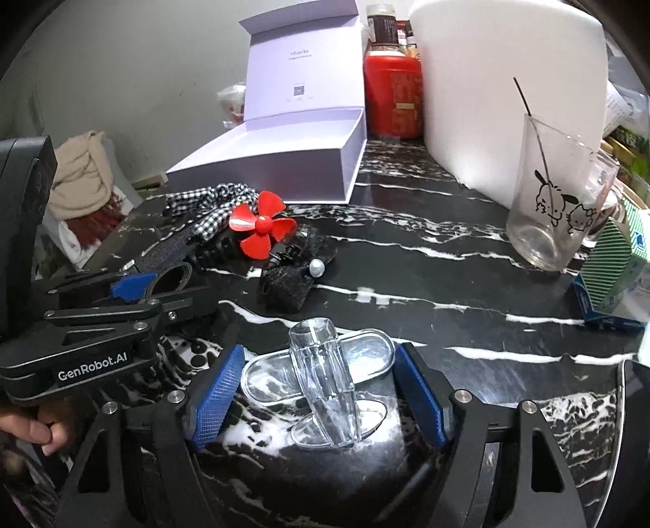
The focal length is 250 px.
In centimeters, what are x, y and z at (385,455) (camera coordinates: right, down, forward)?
(3.0, 8.3, 9.2)

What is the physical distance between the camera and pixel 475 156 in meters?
0.215

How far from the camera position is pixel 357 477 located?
8.7 centimetres

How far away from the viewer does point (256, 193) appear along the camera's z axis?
25.0 cm

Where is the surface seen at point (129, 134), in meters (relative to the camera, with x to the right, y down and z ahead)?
(-0.799, -0.600, 0.691)

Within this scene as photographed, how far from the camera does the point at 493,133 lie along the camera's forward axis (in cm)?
17.4

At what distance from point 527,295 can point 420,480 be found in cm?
14.2

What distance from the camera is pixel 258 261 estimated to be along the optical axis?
19.6 cm

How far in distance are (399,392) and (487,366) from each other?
55mm

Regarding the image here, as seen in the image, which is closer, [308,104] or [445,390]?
[445,390]

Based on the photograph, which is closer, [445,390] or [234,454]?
[445,390]

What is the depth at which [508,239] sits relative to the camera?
0.579 feet

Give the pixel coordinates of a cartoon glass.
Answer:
[549,203]

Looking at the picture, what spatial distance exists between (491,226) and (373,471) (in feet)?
0.712

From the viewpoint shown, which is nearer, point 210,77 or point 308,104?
point 308,104

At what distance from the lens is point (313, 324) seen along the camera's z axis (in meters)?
0.110

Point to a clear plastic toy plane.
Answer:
[325, 386]

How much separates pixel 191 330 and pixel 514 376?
8.06 inches

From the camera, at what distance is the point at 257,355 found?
0.139 m
